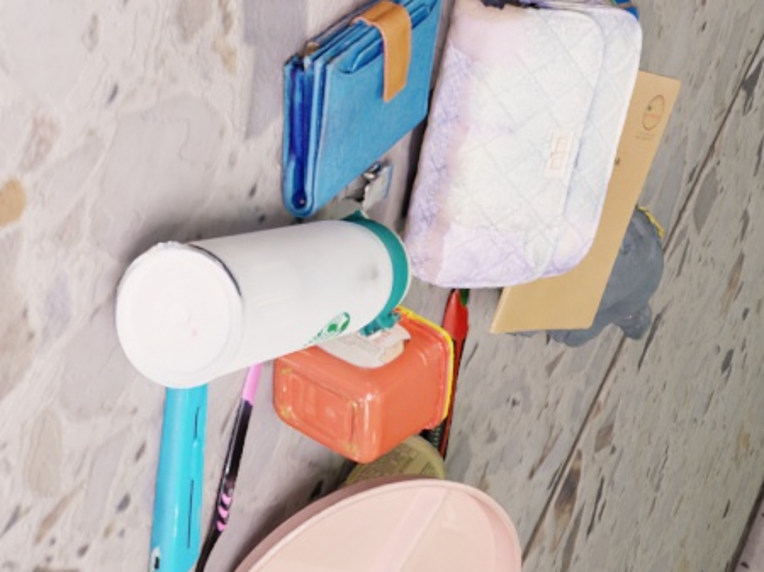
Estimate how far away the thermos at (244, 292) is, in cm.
81.4
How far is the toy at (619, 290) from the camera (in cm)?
132.8
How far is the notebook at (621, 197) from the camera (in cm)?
114.8
